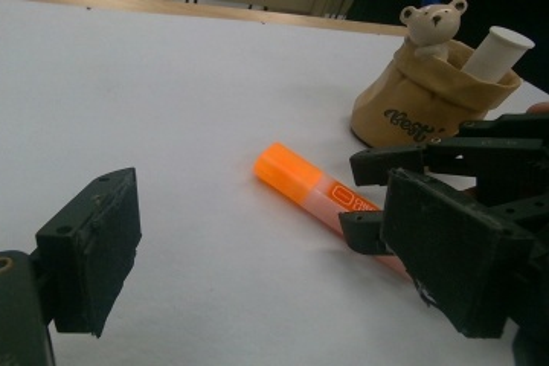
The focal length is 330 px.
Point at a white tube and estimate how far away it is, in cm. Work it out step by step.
Pixel: (496, 49)
Edges: (480, 44), (511, 66)
Span in pixels = √((511 - 480)² + (66 - 44)²) = 38 px
True span ≈ 2.4 cm
Distance from the camera = focal length · true span / span in pixels = 330 · 2.4 / 38 = 20.8 cm
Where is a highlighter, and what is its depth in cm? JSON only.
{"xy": [293, 174], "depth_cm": 19.1}
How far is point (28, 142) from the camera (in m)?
0.184
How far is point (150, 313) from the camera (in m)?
0.134
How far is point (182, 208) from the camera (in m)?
0.177
